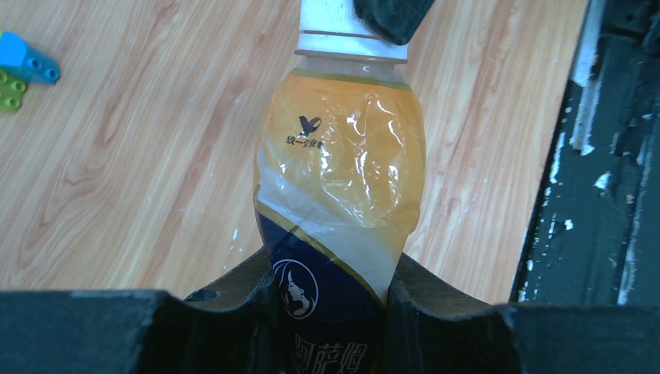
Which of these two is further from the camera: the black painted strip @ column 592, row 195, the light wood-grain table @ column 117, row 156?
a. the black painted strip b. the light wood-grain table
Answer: b. the light wood-grain table
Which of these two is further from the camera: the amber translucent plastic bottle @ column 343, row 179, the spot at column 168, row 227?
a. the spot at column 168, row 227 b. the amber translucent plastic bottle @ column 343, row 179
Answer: a. the spot at column 168, row 227
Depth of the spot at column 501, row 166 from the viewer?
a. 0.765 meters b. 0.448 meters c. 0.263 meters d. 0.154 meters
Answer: c. 0.263 meters
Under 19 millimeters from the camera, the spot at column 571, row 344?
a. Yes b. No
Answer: b. No
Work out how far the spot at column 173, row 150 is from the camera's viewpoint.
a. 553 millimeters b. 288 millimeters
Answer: b. 288 millimeters
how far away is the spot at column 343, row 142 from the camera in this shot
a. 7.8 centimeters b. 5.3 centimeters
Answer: a. 7.8 centimeters
